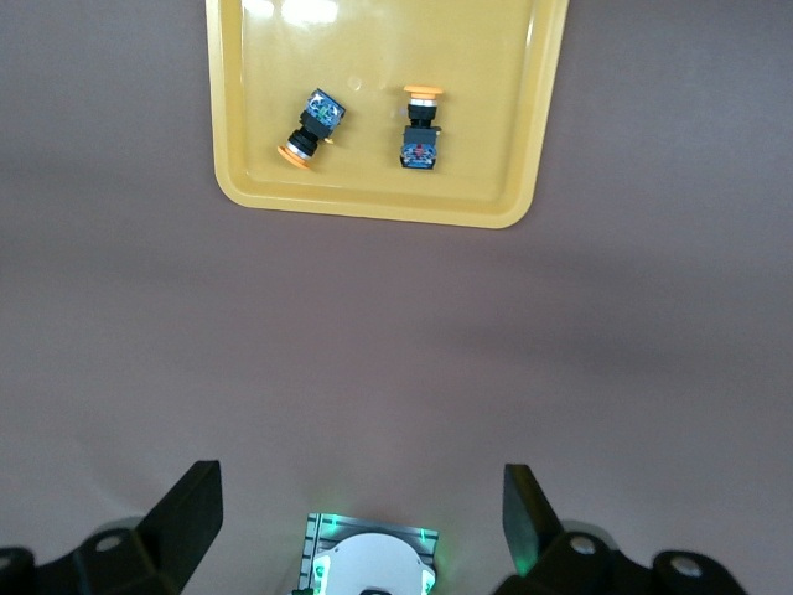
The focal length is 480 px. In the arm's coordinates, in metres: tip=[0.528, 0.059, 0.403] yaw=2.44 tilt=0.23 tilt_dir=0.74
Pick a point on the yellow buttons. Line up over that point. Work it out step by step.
Yellow buttons: at (312, 129)
Spot straight below the gripper: (396, 229)
Gap right in the image: about -0.081 m
Gap up in the image: about 0.110 m
Image right, in the arm's axes = (cos(yaw), sin(yaw)) = (cos(2.44), sin(2.44)) = (-0.764, 0.645)
Image up, in the arm's axes = (-sin(yaw), cos(yaw)) = (-0.645, -0.764)
Move = gap right * image right + gap up * image up = -0.081 * (-0.764, 0.645) + 0.110 * (-0.645, -0.764) = (-0.009, -0.136) m
New position = tip + move = (0.528, 0.059) + (-0.009, -0.136) = (0.519, -0.077) m
Length of the move = sqrt((-0.009)^2 + (-0.136)^2) = 0.136 m
Lined up before moving (within 0.02 m)? 0.136 >= 0.02, so no
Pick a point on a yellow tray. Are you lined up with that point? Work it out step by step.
Yellow tray: at (383, 50)
Spot straight below the gripper: (396, 229)
Gap right in the image: about -0.009 m
Gap up in the image: about 0.185 m
Image right, in the arm's axes = (cos(yaw), sin(yaw)) = (cos(2.44), sin(2.44)) = (-0.764, 0.645)
Image up, in the arm's axes = (-sin(yaw), cos(yaw)) = (-0.645, -0.764)
Move = gap right * image right + gap up * image up = -0.009 * (-0.764, 0.645) + 0.185 * (-0.645, -0.764) = (-0.112, -0.147) m
New position = tip + move = (0.528, 0.059) + (-0.112, -0.147) = (0.416, -0.088) m
Length of the move = sqrt((-0.112)^2 + (-0.147)^2) = 0.185 m
Lined up (within 0.02 m)? 0.185 >= 0.02, so no
